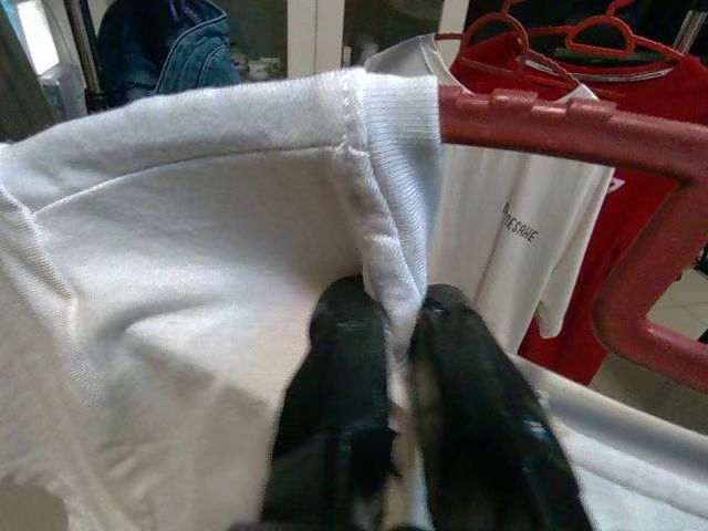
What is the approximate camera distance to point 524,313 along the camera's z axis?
2.075 ft

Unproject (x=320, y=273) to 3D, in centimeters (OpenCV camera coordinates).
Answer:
(-0.8, 0.2, 9.5)

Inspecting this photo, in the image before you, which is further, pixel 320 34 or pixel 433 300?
pixel 320 34

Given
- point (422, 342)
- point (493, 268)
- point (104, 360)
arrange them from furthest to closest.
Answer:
point (493, 268) → point (104, 360) → point (422, 342)

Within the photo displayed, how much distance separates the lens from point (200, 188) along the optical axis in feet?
0.301

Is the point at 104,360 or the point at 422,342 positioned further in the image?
the point at 104,360

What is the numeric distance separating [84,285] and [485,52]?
56.6 centimetres

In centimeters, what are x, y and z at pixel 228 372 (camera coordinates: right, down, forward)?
(-2.8, 2.4, 9.9)

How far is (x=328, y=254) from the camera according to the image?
9.1cm

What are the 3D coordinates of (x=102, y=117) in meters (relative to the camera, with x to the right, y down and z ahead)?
(-0.055, -0.031, 0.096)

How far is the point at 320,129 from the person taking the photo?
0.075 meters

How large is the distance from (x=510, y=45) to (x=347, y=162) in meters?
0.557

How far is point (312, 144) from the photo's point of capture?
0.077 m

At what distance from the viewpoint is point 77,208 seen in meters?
0.096

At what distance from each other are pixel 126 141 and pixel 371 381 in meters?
0.069

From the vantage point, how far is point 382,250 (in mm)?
77

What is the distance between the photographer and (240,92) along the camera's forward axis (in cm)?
8.3

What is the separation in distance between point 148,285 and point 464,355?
0.233ft

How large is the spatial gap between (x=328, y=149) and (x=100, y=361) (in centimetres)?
8.5

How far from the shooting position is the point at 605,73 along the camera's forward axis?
1.836 ft

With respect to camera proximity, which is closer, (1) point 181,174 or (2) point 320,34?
(1) point 181,174

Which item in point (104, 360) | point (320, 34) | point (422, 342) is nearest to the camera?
point (422, 342)

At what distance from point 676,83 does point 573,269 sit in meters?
0.247
